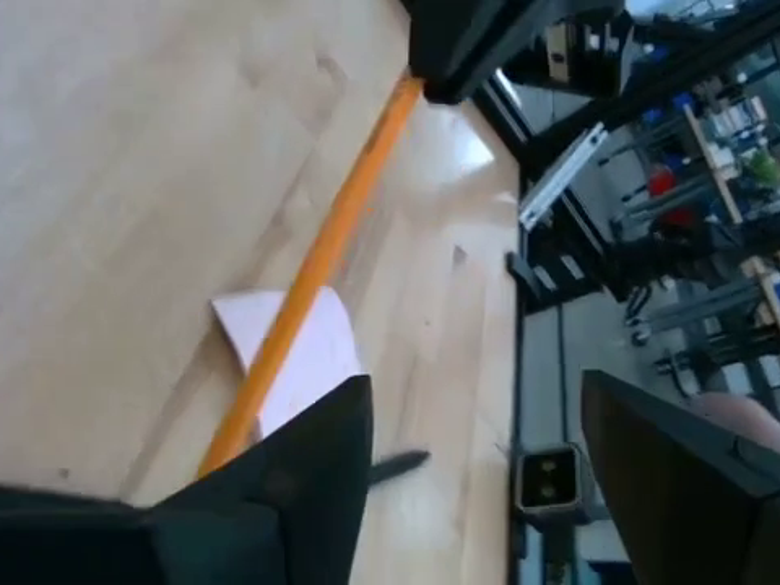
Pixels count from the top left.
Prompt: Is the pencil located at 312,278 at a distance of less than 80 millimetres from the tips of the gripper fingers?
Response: Yep.

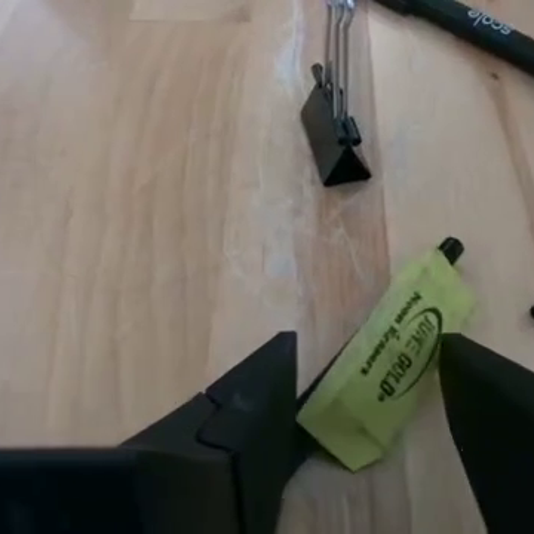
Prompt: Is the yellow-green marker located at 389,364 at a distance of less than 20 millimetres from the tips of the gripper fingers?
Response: Yep.

